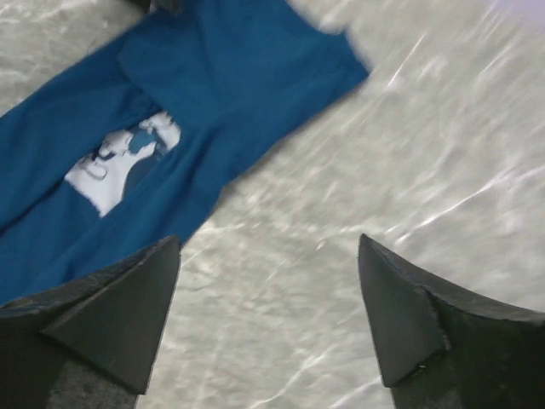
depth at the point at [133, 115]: 36.4 cm.
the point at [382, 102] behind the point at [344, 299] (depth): 6.4 cm.
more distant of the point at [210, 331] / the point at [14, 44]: The point at [14, 44].
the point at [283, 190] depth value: 36.7 cm.
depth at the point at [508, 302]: 36.5 cm.
